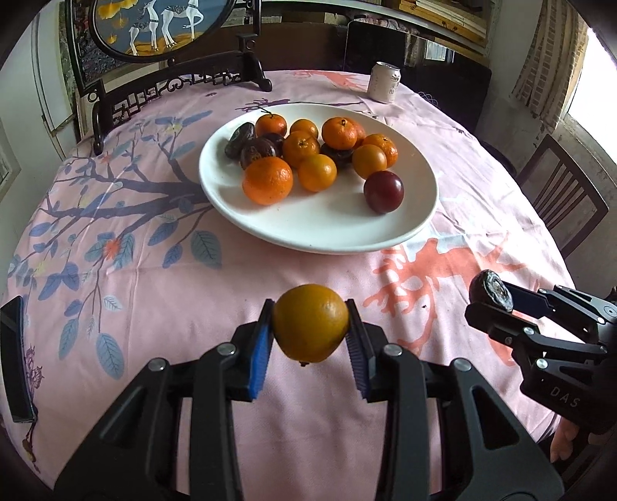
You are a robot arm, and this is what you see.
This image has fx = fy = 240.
Side to side, the width of the yellow-orange citrus fruit at pixel (311,323) is about 3.3cm.
The yellow-orange citrus fruit at pixel (311,323) appears at a camera distance of 9.3cm.
Between the drink can at pixel (383,82) and the white plate at pixel (328,235), the one more in the foreground is the white plate.
